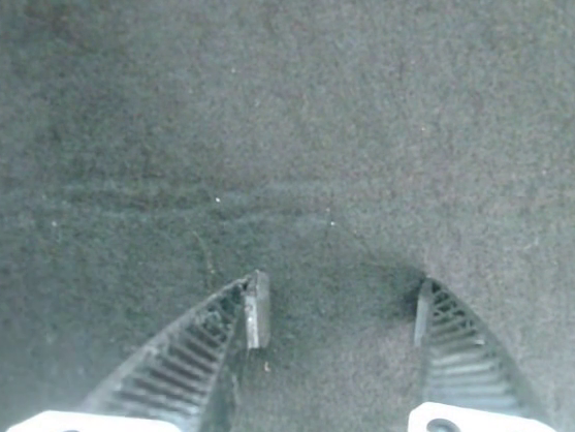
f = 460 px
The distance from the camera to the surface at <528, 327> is 14 cm.
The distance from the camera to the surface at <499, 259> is 14 cm.
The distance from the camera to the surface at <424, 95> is 14 cm.
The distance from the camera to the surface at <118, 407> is 9 cm.
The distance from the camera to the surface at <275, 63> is 15 cm.
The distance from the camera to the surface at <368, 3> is 14 cm.
